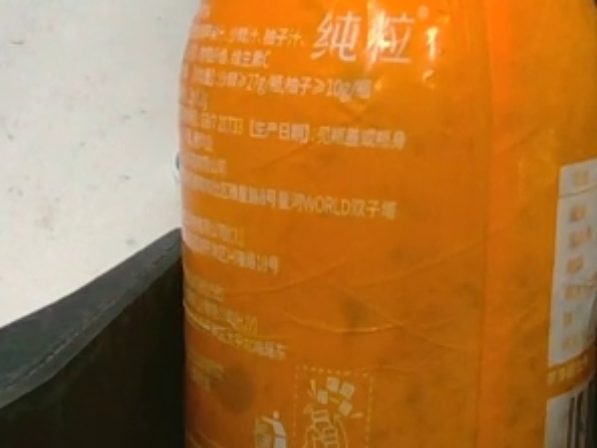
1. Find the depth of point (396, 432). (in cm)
Around 10.8 centimetres.
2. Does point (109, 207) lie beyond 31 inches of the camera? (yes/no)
no
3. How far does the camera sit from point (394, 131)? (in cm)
Roughly 9.8 centimetres from the viewpoint.
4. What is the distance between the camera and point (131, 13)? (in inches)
It's 20.3 inches away.
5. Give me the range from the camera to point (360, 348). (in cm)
Looks like 10.6 centimetres.
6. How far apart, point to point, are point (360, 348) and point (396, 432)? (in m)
Roughly 0.012 metres in a straight line.
